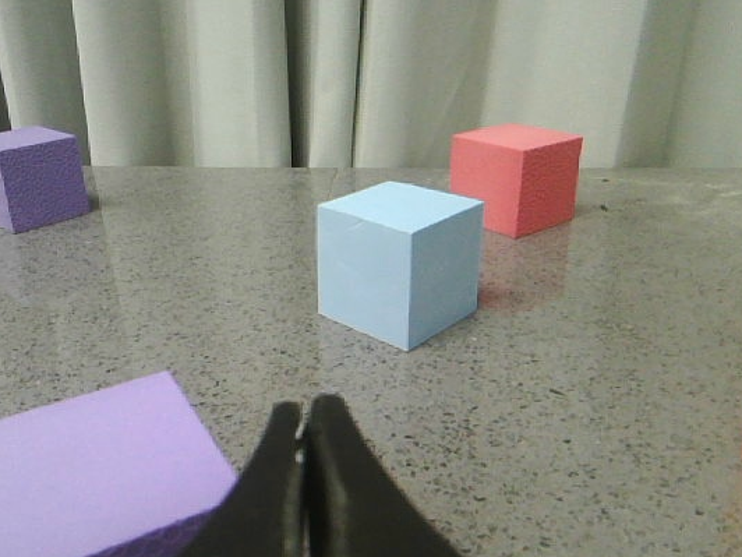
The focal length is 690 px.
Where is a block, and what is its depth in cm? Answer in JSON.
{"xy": [399, 244], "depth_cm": 31.2}
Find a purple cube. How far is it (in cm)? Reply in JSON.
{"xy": [27, 180], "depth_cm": 48.7}
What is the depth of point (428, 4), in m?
0.58
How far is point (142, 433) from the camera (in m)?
0.18
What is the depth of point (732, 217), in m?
0.48
